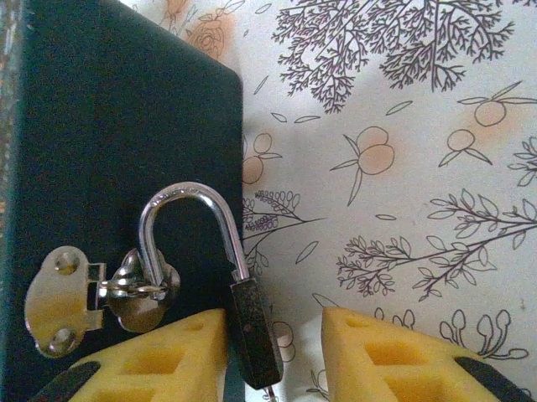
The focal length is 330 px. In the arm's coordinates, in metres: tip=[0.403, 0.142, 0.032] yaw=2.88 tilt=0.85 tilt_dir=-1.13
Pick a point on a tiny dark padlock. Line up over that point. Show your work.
Tiny dark padlock: pixel (253, 330)
Spot straight below the gripper: (275, 325)
Gap right in the image ≈ -0.003 m
Gap up in the image ≈ -0.001 m
Image right, in the arm's axes = (cos(yaw), sin(yaw)) = (cos(2.88), sin(2.88)) = (-0.966, 0.259)
Image up, in the arm's axes = (-sin(yaw), cos(yaw)) = (-0.259, -0.966)
Move = gap right · image right + gap up · image up = -0.003 · (-0.966, 0.259) + (-0.001) · (-0.259, -0.966) = (0.003, 0.000) m
Goal = tip + move = (0.403, 0.142) + (0.003, 0.000) = (0.406, 0.142) m
Distance to move = √(0.003² + 0.000²) = 0.003 m
Lined up before the move (within 0.02 m)? 0.003 < 0.02, so yes
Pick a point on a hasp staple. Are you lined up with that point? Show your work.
Hasp staple: pixel (143, 289)
Spot straight below the gripper: (275, 325)
Gap right in the image ≈ -0.014 m
Gap up in the image ≈ 0.012 m
Image right, in the arm's axes = (cos(yaw), sin(yaw)) = (cos(2.88), sin(2.88)) = (-0.966, 0.259)
Image up, in the arm's axes = (-sin(yaw), cos(yaw)) = (-0.259, -0.966)
Move = gap right · image right + gap up · image up = -0.014 · (-0.966, 0.259) + 0.012 · (-0.259, -0.966) = (0.010, -0.015) m
Goal = tip + move = (0.403, 0.142) + (0.010, -0.015) = (0.413, 0.127) m
Distance to move = √(0.010² + (-0.015)²) = 0.018 m
Lined up (within 0.02 m)? 0.018 < 0.02, so yes
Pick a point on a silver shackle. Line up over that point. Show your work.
Silver shackle: pixel (179, 194)
Spot straight below the gripper: (275, 325)
Gap right in the image ≈ -0.012 m
Gap up in the image ≈ 0.035 m
Image right, in the arm's axes = (cos(yaw), sin(yaw)) = (cos(2.88), sin(2.88)) = (-0.966, 0.259)
Image up, in the arm's axes = (-sin(yaw), cos(yaw)) = (-0.259, -0.966)
Move = gap right · image right + gap up · image up = -0.012 · (-0.966, 0.259) + 0.035 · (-0.259, -0.966) = (0.003, -0.037) m
Goal = tip + move = (0.403, 0.142) + (0.003, -0.037) = (0.406, 0.105) m
Distance to move = √(0.003² + (-0.037)²) = 0.037 m
Lined up before the move (within 0.02 m)? 0.037 ≥ 0.02, so no
